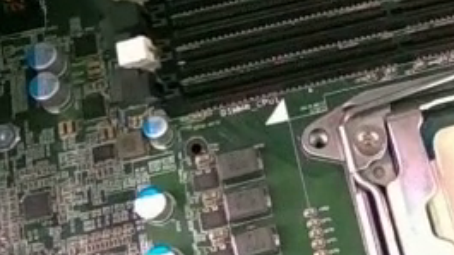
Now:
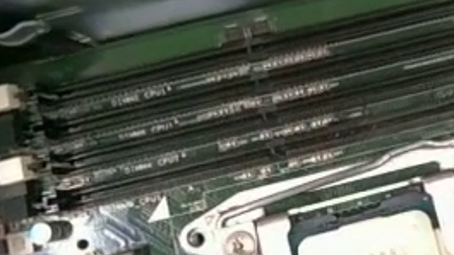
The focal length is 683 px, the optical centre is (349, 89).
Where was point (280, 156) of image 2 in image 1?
[405, 55]
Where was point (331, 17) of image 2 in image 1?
out of view
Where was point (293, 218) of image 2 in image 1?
[425, 113]
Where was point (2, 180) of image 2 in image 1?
[124, 62]
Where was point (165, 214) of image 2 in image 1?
[283, 117]
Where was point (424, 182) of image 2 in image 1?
out of view
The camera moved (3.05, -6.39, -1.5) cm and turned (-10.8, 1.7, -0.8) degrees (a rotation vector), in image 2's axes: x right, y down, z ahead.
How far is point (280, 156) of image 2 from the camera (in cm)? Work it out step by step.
In image 1: (405, 55)
Lens distortion: small
With the camera's turn undone = (405, 55) rotated by (10.8, -1.7, 0.8) degrees = (387, -76)
Parallax in y = -76 - 156 = -232 px
Pixels from centre = -76 - 89 = -165 px
Depth = (focal length * move down - pixels from centre * move ahead) / parallax = (683 * (-6.39) - (-165) * (-1.5)) / (-232) = (-4364.37 - 247.5) / (-232) = -4611.87 / (-232) = 19.9 cm
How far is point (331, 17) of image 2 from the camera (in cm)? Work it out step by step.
In image 1: out of view, so can't triangulate
Estimated depth: about 20.5 cm
